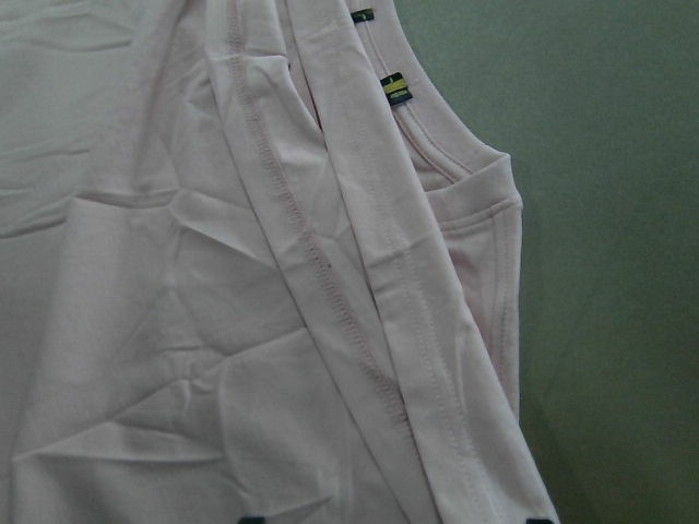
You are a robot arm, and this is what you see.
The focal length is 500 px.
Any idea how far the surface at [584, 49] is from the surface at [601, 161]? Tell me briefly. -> Around 59 millimetres.
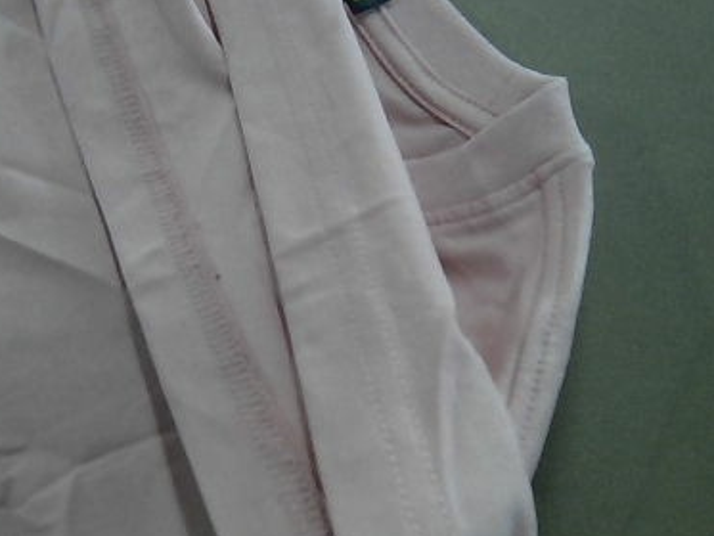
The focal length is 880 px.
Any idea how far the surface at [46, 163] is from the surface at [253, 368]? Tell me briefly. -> Around 84 millimetres.
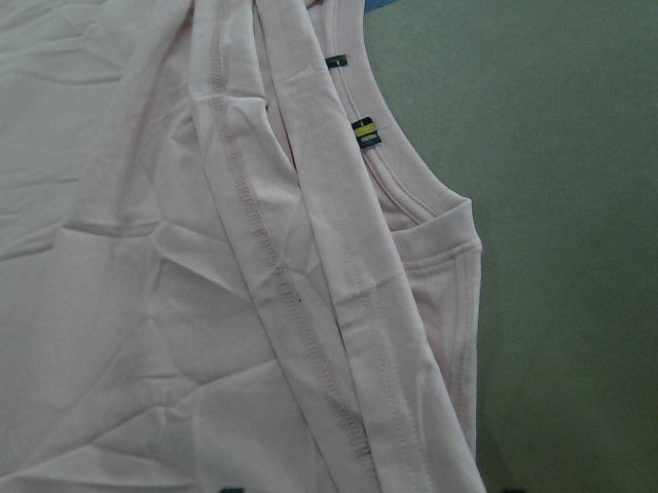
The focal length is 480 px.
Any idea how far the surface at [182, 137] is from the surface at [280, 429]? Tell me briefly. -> Around 163 millimetres.
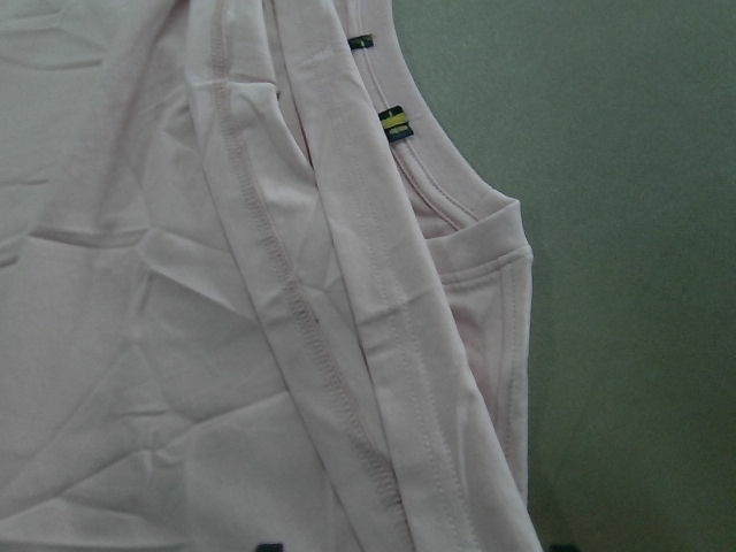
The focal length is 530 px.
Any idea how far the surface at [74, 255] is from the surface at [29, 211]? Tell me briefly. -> Around 39 millimetres.
